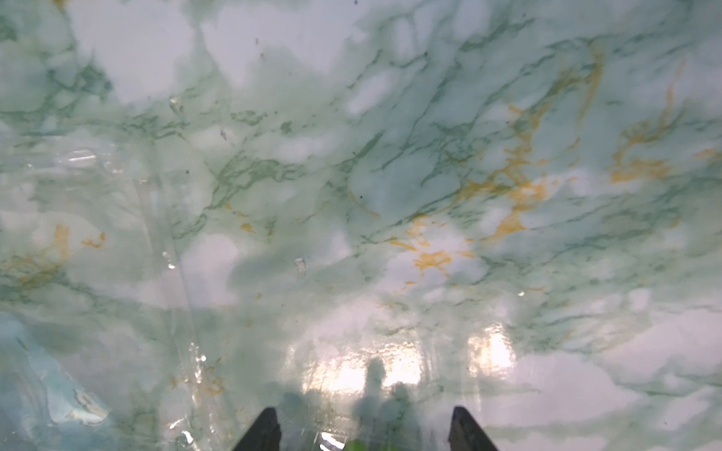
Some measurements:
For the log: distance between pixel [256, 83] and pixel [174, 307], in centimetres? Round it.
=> I'd say 9 centimetres.
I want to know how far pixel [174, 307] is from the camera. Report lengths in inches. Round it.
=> The camera is 5 inches from pixel [174, 307].
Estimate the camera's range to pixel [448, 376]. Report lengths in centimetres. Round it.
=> Around 13 centimetres.
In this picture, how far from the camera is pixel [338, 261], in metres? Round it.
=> It's about 0.12 metres away.
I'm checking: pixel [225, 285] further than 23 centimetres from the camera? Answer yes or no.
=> no
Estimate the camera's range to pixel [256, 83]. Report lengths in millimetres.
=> Maybe 114 millimetres.
